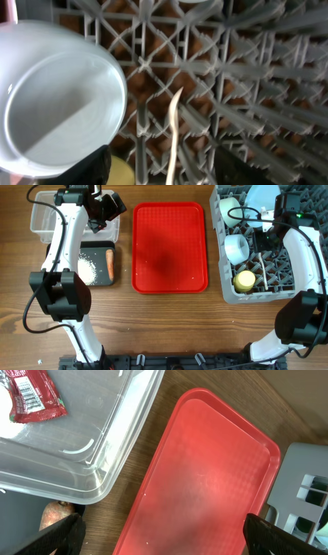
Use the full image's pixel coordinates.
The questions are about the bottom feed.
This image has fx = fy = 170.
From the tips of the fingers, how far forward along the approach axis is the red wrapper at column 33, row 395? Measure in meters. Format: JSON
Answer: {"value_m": 0.119}
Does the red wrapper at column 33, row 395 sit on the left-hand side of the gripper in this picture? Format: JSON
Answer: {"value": true}
